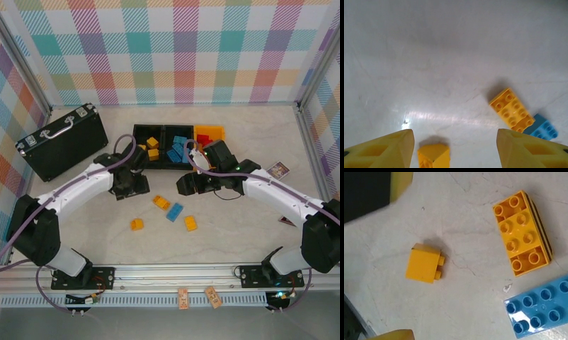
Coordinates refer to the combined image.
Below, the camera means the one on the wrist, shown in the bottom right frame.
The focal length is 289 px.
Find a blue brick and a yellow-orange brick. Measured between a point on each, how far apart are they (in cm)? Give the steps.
Blue brick: pixel (550, 304), depth ≈ 21.2 cm
Yellow-orange brick: pixel (523, 233), depth ≈ 22.7 cm
Offset across the image ≈ 5.6 cm
Depth offset = 22.7 - 21.2 = 1.5 cm
Total distance = √(offset across the image² + depth offset²) = √(5.6² + 1.5²) = 5.8 cm
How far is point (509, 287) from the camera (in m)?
0.254
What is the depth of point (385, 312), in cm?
35.4
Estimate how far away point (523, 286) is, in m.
0.247
